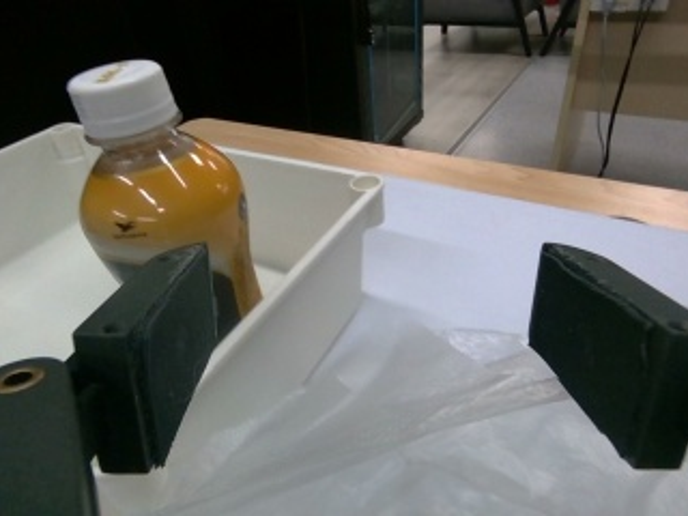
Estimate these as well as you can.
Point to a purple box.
Not in frame.

Locate the bag with one point.
(452, 428)

At what distance from the camera does the bottle appear? Report lengths in inches. Number only.
6.1

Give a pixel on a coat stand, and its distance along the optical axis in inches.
Not in view.

